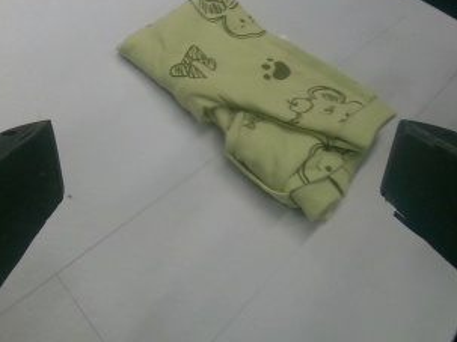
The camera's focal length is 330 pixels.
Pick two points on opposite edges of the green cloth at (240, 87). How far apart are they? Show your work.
True size: about 21.6 cm
Endpoints: (151, 25), (356, 168)
Apparent size = sqrt((356 - 151)^2 + (168 - 25)^2) = 250 px
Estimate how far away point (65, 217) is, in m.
0.218
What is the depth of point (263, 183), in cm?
23.5
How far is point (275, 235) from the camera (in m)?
0.234
